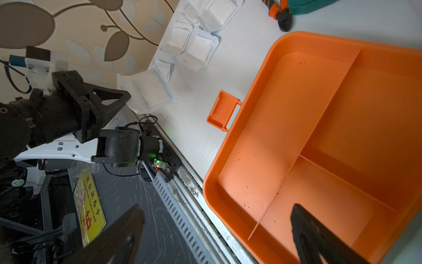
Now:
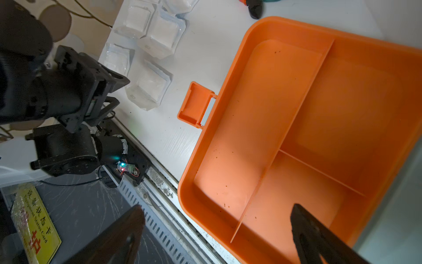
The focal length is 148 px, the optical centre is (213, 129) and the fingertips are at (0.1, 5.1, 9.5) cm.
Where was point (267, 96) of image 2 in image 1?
[292, 104]
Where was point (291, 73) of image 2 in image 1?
[317, 83]
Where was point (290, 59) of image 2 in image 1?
[318, 70]
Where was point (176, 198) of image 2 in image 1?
[201, 197]
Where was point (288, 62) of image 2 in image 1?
[315, 72]
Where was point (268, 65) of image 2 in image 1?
[295, 75]
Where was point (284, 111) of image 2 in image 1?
[307, 118]
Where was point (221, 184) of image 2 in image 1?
[242, 185]
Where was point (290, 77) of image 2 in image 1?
[315, 87]
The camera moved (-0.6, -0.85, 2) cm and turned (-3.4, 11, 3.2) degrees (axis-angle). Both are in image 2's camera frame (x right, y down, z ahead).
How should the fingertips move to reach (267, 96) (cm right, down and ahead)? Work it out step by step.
Same point in image 1: (292, 104)
Lens distortion: small
With the camera's turn undone = (292, 104) rotated by (3.4, -11, -3.2) degrees = (258, 94)
Parallax in x = 258 - 267 = -9 px, too small to triangulate
Depth by eye ≈ 18.1 cm
Right of the camera ≈ 6.5 cm
Down from the camera ≈ -3.8 cm
From the fingertips = (right, down, depth) - fingertips = (6.5, -3.8, 18.1) - (0.1, 5.1, 9.5) = (6.4, -8.9, 8.6) cm
Between the fingers? no
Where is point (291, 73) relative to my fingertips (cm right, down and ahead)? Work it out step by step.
Same point in image 1: (317, 83)
Lens distortion: small
With the camera's turn undone = (317, 83) rotated by (3.4, -11, -3.2) degrees = (278, 74)
Parallax in x = 278 - 291 = -13 px
Pixels from centre = 278 - 213 = 65 px
Depth = (focal length · move right - pixels from centre · move ahead) / parallax = (148 · (-0.6) - 65 · 2) / (-13) = (-88.8 - 130) / (-13) = -218.8 / (-13) = 16.8 cm
Right of the camera ≈ 8.7 cm
Down from the camera ≈ -5.9 cm
From the fingertips = (right, down, depth) - fingertips = (8.7, -5.9, 16.8) - (0.1, 5.1, 9.5) = (8.6, -11.0, 7.3) cm
Between the fingers? no
